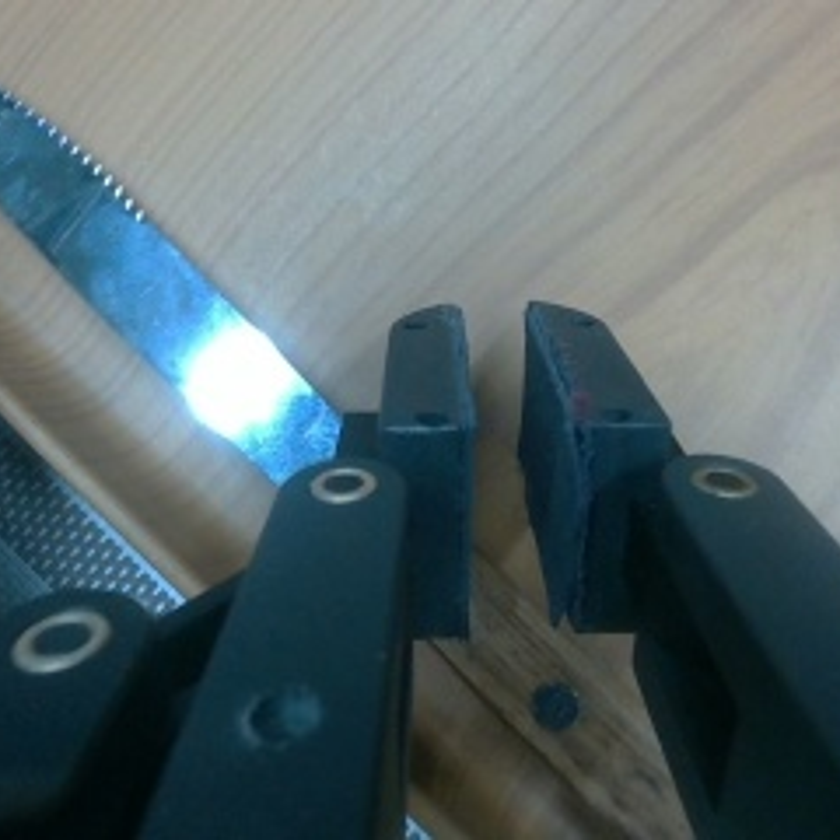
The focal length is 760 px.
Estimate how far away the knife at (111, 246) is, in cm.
14.7
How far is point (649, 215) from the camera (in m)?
0.141
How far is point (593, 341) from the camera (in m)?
0.101
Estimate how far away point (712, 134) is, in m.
0.140
